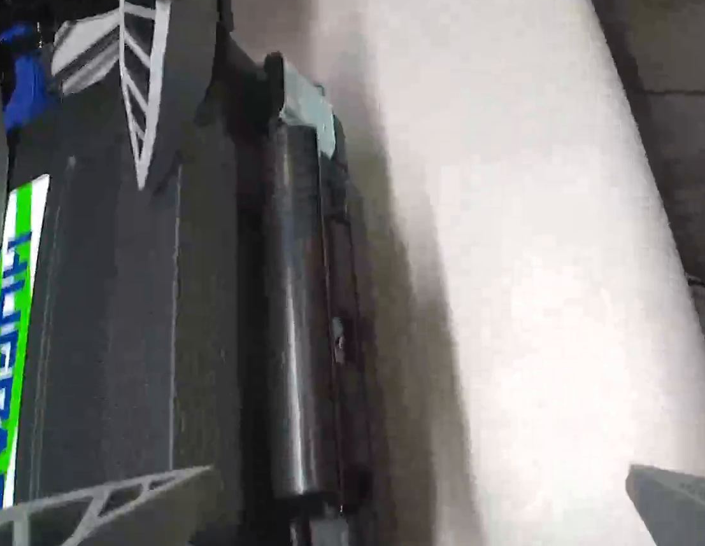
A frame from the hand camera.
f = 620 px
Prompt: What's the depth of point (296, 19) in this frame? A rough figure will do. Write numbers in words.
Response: thirty-nine centimetres

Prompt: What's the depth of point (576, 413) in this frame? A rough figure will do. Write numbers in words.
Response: twenty-three centimetres

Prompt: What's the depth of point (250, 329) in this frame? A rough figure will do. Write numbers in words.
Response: nineteen centimetres

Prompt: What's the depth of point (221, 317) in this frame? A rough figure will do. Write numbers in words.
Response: nineteen centimetres

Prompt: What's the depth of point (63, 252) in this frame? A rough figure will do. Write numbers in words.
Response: twenty-two centimetres

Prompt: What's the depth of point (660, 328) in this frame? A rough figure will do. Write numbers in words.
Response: twenty-three centimetres

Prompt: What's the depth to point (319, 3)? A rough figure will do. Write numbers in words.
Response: thirty-nine centimetres

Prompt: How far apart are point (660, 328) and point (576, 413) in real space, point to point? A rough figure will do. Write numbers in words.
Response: five centimetres

